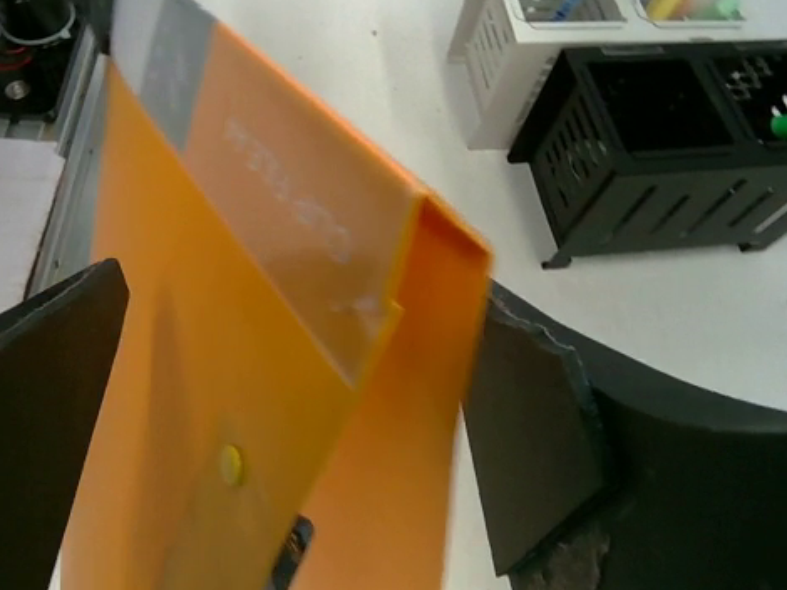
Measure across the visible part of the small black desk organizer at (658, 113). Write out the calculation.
Physical size ≈ 15.0 cm
Opposite edges: (672, 45), (686, 247)
Apparent size = sqrt((686 - 672)^2 + (247 - 45)^2) = 202 px
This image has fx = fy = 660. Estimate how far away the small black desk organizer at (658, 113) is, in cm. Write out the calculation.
Depth = focal length * physical size / apparent size = 660 * 15.0 / 202 = 49.0 cm
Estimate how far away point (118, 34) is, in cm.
23.7
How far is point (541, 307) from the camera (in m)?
0.486
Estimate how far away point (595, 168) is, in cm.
42.6
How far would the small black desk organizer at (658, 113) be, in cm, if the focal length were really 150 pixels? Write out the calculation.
Depth = focal length * physical size / apparent size = 150 * 15.0 / 202 = 11.1 cm
